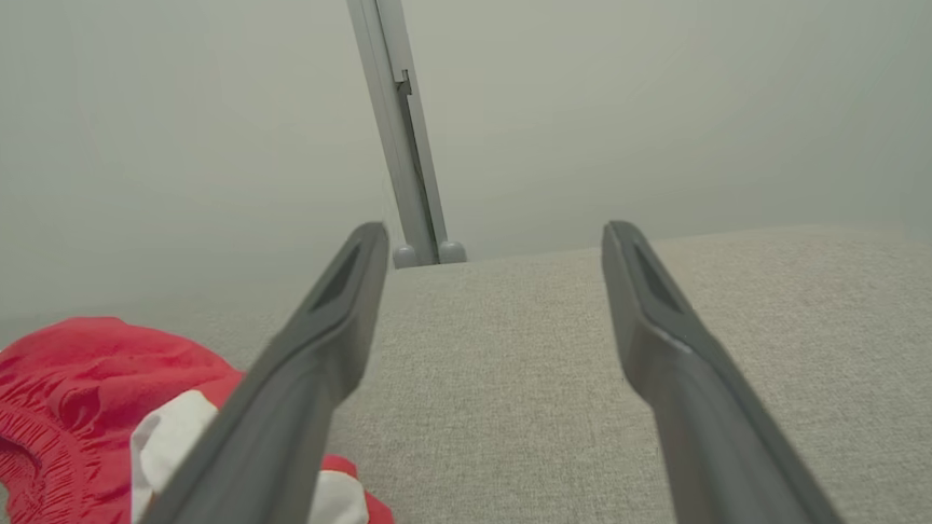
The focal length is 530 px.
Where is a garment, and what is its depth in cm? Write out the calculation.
Location: (76, 372)
Edges: (8, 499), (131, 326)
Size in the image = √((131 − 8)² + (499 − 326)²) = 212 px
Physical size ≈ 11.5 cm
Depth = focal length × physical size / size in the image = 530 × 11.5 / 212 = 28.8 cm
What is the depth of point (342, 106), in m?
0.742
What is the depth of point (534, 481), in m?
0.245
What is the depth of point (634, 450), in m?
0.254
